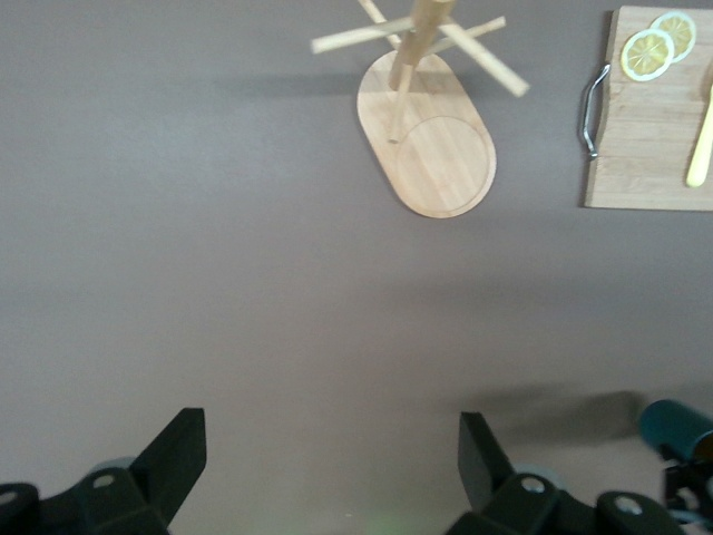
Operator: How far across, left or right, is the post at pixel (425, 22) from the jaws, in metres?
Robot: Right 0.055 metres.
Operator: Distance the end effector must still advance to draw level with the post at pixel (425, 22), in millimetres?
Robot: Around 155 millimetres.
